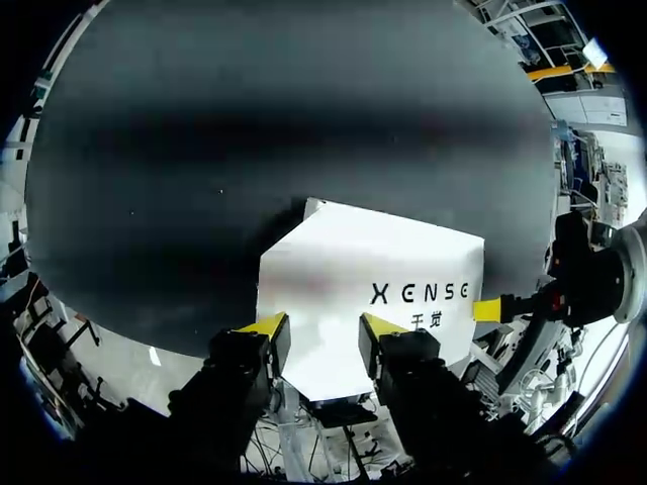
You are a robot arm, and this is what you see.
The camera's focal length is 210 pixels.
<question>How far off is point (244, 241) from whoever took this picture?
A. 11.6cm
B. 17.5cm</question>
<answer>B</answer>
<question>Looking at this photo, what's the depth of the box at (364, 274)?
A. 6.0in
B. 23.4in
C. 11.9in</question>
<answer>A</answer>
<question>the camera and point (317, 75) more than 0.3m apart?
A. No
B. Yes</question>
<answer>A</answer>
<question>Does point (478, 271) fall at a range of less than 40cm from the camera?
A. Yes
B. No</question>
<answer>A</answer>
